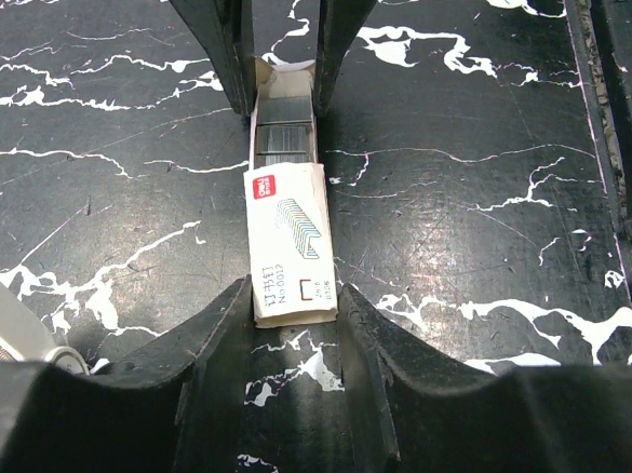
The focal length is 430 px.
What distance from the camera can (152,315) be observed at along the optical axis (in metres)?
0.154

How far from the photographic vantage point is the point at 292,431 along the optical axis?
0.139 metres

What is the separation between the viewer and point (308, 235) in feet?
0.452

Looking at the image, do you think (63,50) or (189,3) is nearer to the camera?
(189,3)

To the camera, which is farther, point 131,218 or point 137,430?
point 131,218

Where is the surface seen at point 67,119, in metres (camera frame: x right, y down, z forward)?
(-0.112, -0.053, 0.185)

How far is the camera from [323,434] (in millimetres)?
138

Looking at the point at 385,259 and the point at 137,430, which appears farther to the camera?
the point at 385,259

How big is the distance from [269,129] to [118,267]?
0.262 feet

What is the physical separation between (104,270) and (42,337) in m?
0.037

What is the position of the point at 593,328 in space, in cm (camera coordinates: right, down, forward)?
(9.5, 3.2, 14.7)

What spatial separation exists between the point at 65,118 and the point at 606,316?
0.759 ft

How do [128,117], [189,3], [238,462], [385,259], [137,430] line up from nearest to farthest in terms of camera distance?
[137,430]
[189,3]
[238,462]
[385,259]
[128,117]

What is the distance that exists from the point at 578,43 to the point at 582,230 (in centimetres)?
9.0

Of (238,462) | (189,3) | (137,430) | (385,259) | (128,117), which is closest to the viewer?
(137,430)

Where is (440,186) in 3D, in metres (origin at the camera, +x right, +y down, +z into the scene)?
(0.048, -0.020, 0.168)

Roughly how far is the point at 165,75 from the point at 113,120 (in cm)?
3.2

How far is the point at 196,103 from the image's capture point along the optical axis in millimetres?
185

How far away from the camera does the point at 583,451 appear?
0.099 feet

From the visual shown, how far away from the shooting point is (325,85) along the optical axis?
0.497ft

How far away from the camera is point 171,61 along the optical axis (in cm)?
19.4

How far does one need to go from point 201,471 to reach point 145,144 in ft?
0.463

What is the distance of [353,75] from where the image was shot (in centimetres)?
18.7
